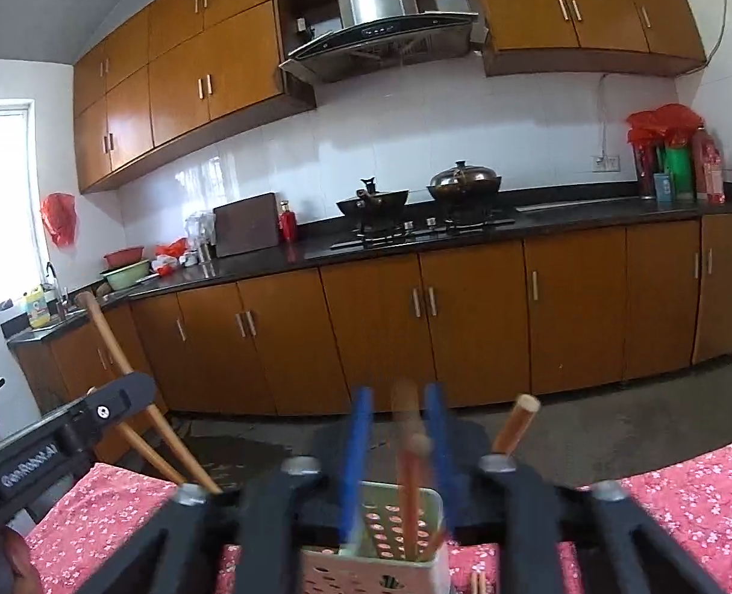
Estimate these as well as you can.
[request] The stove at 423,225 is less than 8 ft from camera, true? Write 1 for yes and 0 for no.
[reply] 1
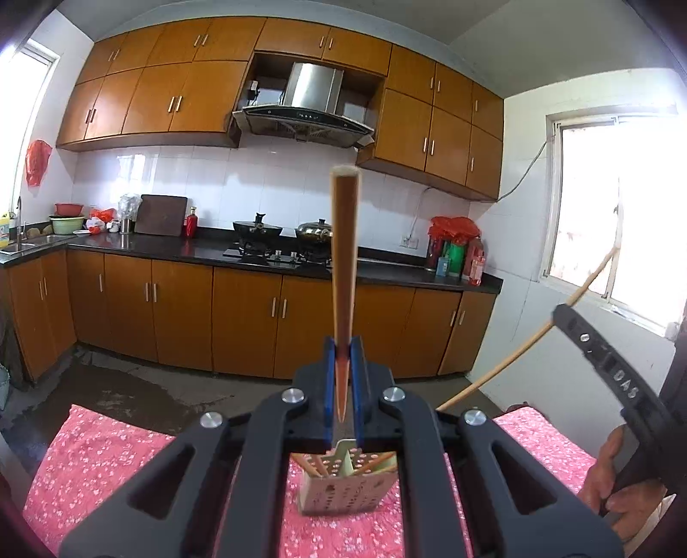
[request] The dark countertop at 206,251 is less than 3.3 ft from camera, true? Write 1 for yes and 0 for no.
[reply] 0
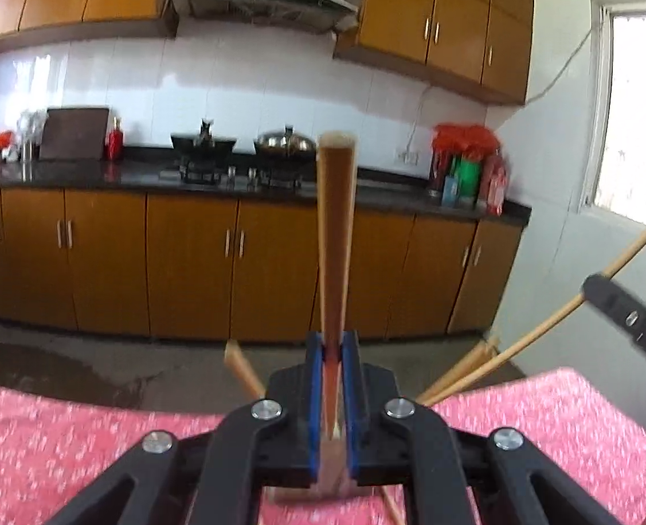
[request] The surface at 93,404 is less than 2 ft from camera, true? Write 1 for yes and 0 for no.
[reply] 0
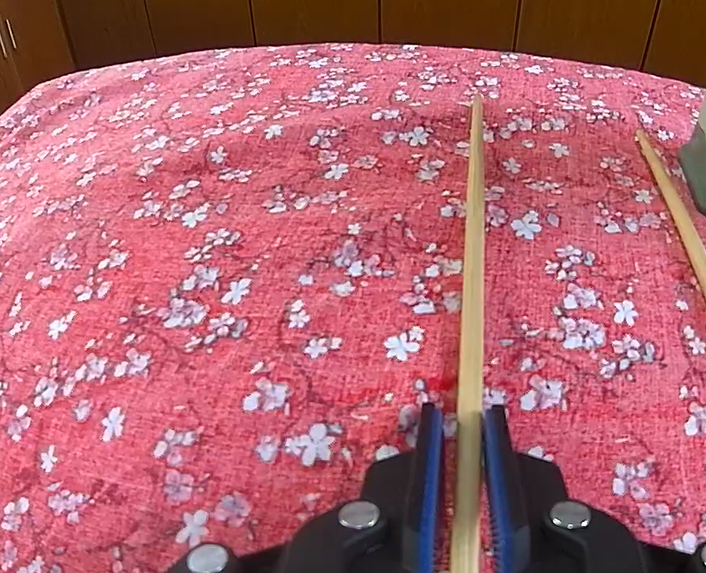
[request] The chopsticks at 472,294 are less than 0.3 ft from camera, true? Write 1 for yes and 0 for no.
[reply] 0
